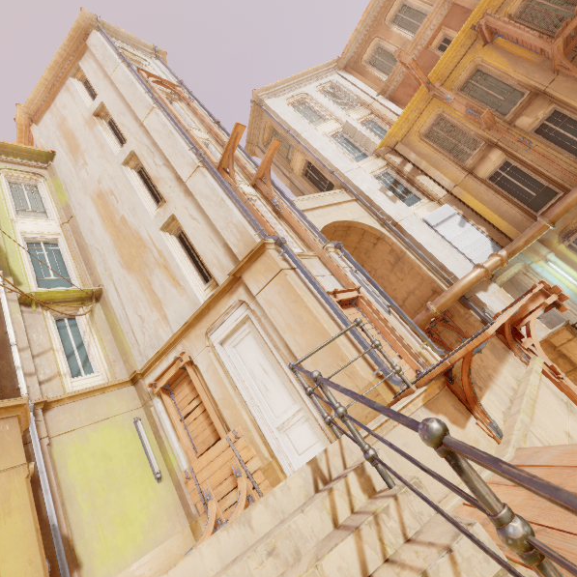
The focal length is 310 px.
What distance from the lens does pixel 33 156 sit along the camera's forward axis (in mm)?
14002

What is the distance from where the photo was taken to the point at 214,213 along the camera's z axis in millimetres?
9019

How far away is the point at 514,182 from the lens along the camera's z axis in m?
13.4

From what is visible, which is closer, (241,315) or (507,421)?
(507,421)

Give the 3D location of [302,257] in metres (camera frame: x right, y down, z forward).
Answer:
(0.43, -0.91, 9.20)

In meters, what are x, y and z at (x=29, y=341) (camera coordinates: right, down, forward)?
(-7.25, 1.49, 8.73)

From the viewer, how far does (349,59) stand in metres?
20.0

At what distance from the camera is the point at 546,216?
11564 millimetres

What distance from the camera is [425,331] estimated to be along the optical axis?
43.5ft

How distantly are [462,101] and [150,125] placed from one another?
13.1m

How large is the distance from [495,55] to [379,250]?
31.1 feet

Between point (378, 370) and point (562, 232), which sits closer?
point (378, 370)

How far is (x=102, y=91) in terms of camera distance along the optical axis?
13533 mm

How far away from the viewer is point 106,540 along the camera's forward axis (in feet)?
21.2

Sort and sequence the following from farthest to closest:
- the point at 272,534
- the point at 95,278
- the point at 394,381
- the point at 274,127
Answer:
the point at 274,127, the point at 95,278, the point at 394,381, the point at 272,534

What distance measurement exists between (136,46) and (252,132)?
7.28 meters

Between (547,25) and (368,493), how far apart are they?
18.3m

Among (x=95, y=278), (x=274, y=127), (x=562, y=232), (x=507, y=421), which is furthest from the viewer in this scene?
(x=274, y=127)

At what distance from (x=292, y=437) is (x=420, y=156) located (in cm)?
1471

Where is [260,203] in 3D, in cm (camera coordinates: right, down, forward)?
(-100, -304, 1112)

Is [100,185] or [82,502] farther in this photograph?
[100,185]

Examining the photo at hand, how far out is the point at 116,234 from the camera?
1126 centimetres

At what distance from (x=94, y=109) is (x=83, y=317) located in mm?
9487
